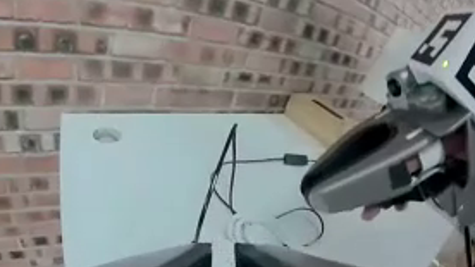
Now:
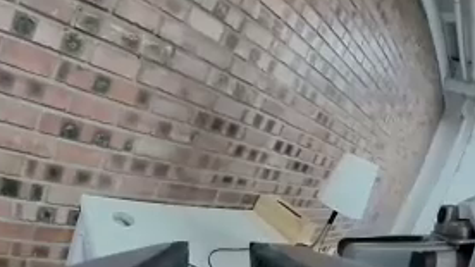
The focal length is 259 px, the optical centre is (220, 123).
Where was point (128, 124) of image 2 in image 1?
[94, 19]
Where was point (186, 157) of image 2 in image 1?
[183, 52]
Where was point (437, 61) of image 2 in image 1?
out of view
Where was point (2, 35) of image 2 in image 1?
out of view
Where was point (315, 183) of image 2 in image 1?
[361, 79]
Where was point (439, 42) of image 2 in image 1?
out of view
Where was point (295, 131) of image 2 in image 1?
[329, 11]
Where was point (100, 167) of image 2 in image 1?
[75, 79]
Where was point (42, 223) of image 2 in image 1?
[29, 152]
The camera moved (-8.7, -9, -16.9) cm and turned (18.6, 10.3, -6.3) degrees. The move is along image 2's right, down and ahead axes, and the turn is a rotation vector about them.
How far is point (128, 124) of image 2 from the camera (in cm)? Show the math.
Same point in image 1: (94, 19)
Lens distortion: too large to triangulate
Estimated depth ≈ 63.6 cm
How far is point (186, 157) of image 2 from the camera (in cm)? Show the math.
Same point in image 1: (183, 52)
Lens distortion: small
Corrected for the turn = (183, 52) rotated by (-18.6, -10.3, 6.3) degrees = (139, 131)
Disparity in x = 139 - 186 = -47 px
Pixels from centre = 139 - 220 = -81 px
Depth = (focal length × move right - pixels from centre × move ahead) / disparity = (259 × (-8.7) - (-81) × (-16.9)) / (-47) = (-2253.3 - 1368.9) / (-47) = -3622.2 / (-47) = 77.1 cm
